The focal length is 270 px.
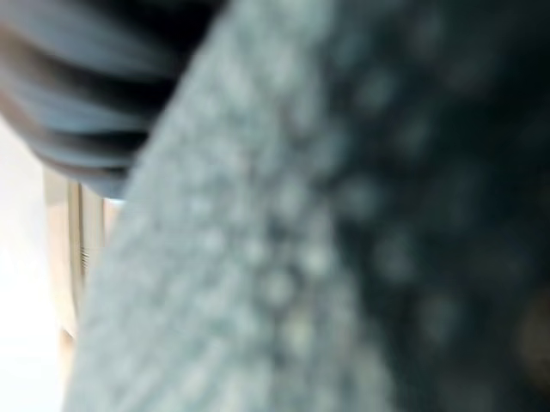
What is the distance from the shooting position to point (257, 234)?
4.2cm

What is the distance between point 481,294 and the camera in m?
0.029

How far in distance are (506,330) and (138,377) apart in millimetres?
88

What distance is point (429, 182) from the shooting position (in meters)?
0.034

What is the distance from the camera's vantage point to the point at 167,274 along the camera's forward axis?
4.9 cm

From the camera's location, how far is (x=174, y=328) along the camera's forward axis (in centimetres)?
4.6

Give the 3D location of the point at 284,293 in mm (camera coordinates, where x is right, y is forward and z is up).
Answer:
(3, 39, -11)

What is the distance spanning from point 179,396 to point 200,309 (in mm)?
14

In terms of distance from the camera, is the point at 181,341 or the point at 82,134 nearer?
the point at 181,341

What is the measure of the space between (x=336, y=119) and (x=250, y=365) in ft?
0.120

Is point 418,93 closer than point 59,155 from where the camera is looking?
Yes

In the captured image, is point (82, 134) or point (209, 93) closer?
point (209, 93)

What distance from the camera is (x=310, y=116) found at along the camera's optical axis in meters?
0.039

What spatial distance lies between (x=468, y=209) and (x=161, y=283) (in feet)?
0.156

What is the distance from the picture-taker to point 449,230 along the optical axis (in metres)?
0.032

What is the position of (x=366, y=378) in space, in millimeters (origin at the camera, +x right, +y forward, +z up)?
(12, 31, -18)

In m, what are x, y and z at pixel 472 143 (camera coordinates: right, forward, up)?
(0.024, 0.032, 0.009)

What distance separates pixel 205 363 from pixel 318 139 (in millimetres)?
37

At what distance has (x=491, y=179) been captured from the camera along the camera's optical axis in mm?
31

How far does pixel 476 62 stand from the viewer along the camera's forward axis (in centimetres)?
3.2
